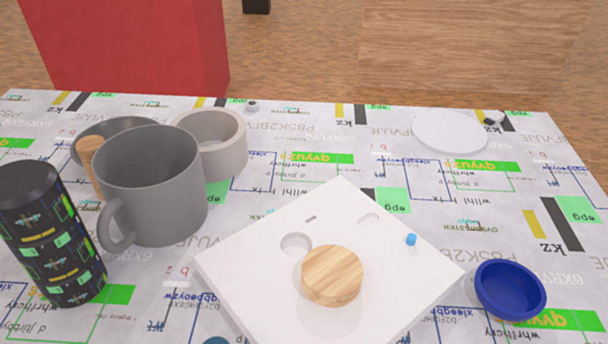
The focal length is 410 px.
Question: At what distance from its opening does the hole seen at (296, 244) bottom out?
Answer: roughly 0.008 m

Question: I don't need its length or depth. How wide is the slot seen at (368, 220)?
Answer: roughly 0.014 m

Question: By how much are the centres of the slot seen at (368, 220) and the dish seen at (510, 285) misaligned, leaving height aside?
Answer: roughly 0.142 m

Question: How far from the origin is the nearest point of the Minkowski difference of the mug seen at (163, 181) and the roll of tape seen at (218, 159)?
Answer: roughly 0.007 m

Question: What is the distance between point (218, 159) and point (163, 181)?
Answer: roughly 0.072 m

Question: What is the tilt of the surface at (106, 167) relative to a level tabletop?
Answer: roughly 90 degrees

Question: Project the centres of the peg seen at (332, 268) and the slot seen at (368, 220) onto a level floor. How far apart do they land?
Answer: roughly 0.084 m

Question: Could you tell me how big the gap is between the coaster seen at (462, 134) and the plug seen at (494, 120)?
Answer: roughly 0.008 m

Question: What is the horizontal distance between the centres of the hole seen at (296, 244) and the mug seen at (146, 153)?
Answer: roughly 0.156 m

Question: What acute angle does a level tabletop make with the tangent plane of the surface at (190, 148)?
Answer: roughly 90 degrees

